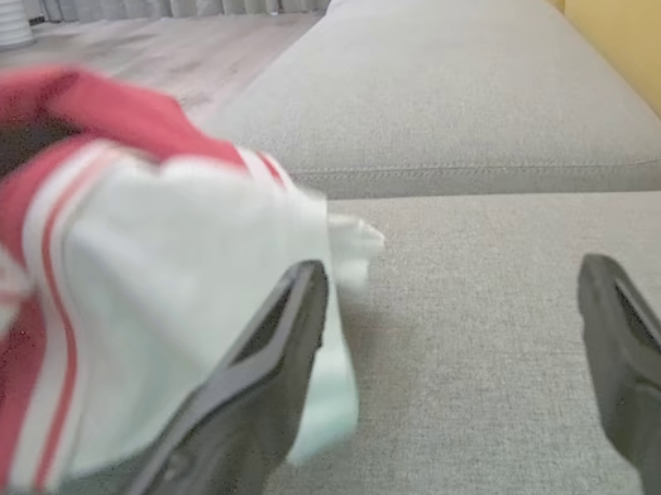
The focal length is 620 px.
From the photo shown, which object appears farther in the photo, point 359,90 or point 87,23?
point 87,23

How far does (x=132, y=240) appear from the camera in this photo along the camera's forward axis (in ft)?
0.69

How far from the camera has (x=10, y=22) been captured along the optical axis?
3.17 metres

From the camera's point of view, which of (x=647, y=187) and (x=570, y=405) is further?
(x=647, y=187)

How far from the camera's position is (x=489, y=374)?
275 mm

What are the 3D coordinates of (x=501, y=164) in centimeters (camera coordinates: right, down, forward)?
(16.9, -8.2, 60.0)

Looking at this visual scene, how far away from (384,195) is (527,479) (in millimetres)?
420

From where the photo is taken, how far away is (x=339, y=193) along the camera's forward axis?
634 mm

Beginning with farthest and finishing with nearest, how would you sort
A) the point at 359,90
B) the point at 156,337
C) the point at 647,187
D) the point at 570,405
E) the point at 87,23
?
the point at 87,23
the point at 359,90
the point at 647,187
the point at 570,405
the point at 156,337

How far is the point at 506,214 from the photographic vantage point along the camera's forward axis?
1.371 ft

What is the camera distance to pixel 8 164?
0.760ft

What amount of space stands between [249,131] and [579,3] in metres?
0.94

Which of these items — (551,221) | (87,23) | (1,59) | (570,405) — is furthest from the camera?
(87,23)

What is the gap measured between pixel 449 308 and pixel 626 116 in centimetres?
45.9

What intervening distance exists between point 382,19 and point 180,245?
1.01 metres

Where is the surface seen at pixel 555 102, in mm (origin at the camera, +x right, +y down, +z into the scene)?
(256, -167, 680)

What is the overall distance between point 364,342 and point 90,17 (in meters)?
4.03

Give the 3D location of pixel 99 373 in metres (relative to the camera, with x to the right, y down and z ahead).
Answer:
(-0.075, 0.042, 0.225)

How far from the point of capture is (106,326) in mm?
220

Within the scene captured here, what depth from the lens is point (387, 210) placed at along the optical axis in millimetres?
443

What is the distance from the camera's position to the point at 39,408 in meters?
0.22

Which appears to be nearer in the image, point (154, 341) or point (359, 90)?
point (154, 341)

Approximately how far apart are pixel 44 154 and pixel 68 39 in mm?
3426
